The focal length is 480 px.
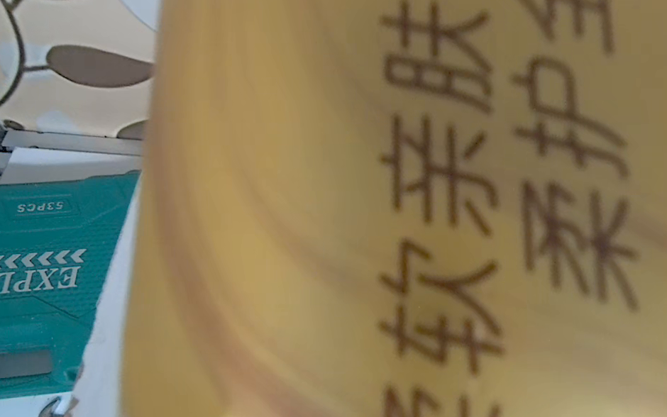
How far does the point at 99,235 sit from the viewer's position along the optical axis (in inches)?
19.39

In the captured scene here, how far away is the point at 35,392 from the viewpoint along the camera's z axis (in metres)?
0.462

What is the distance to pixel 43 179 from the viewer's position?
60.1cm

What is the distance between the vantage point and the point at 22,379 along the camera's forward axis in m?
0.458

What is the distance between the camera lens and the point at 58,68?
55.4 centimetres

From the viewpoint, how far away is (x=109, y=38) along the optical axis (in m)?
0.505

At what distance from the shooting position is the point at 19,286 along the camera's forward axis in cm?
47.7

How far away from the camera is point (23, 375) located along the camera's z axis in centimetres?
46.1

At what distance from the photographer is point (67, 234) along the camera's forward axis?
0.496 metres
